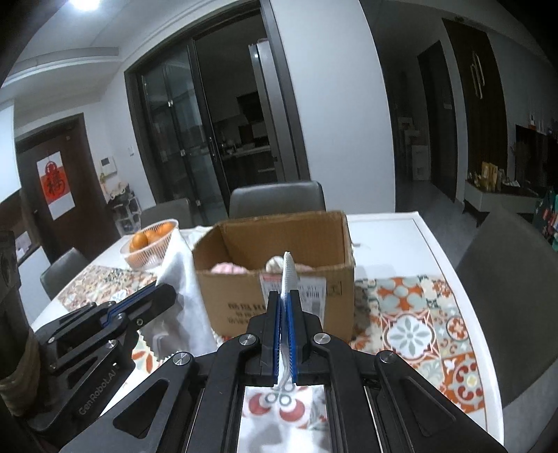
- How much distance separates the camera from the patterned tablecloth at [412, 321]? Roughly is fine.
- 1 ft.
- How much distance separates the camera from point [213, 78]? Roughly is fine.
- 9 ft.
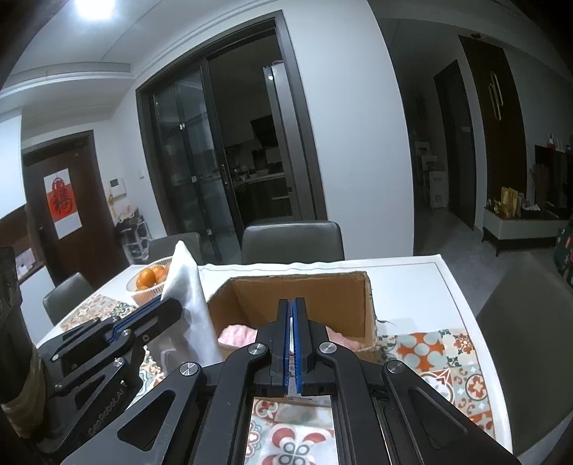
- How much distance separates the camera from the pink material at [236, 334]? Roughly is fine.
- 1 ft.
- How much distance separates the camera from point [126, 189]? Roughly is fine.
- 6 ft.
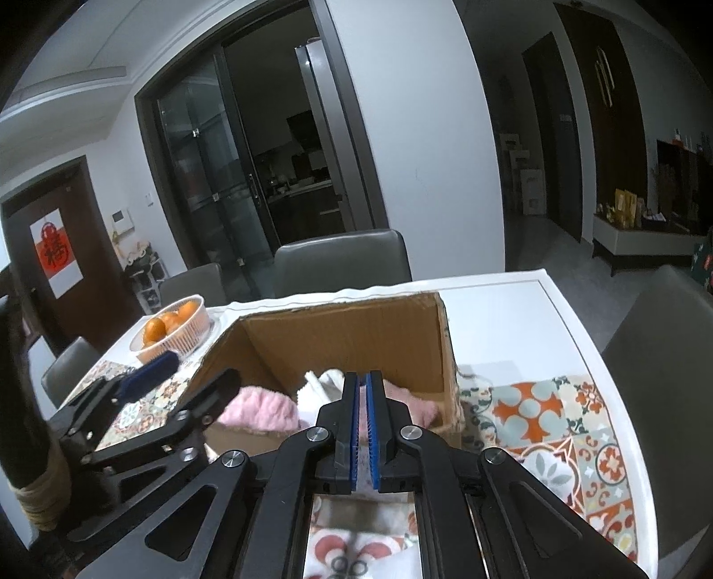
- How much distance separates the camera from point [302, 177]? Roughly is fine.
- 12 ft.
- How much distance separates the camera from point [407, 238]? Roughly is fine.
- 4 ft.
